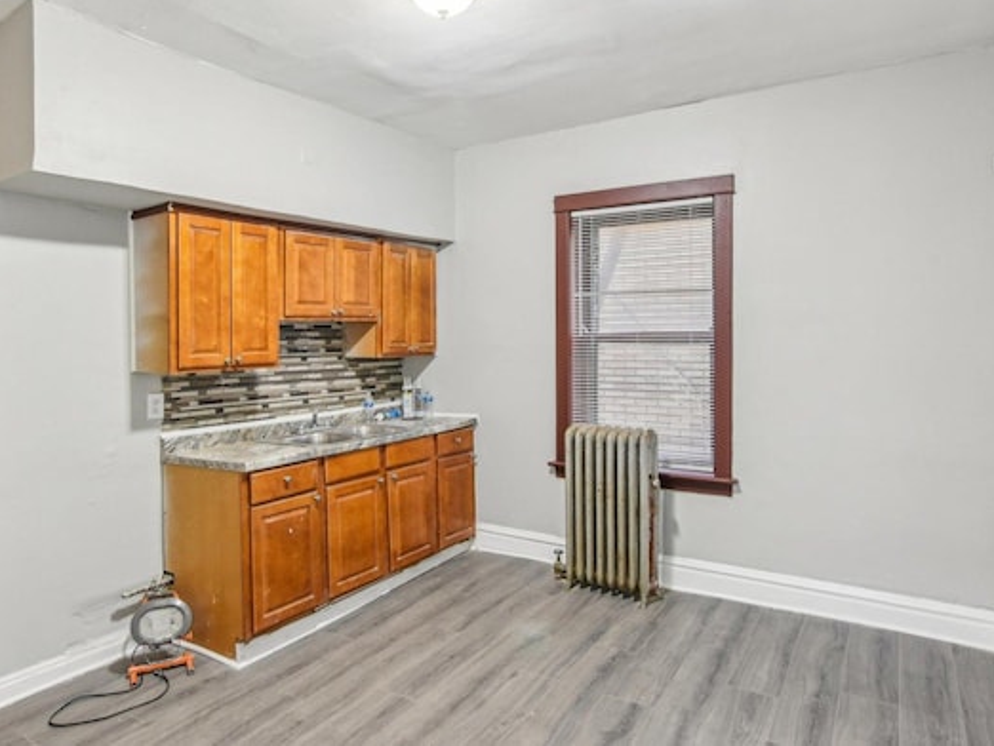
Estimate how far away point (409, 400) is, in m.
4.641
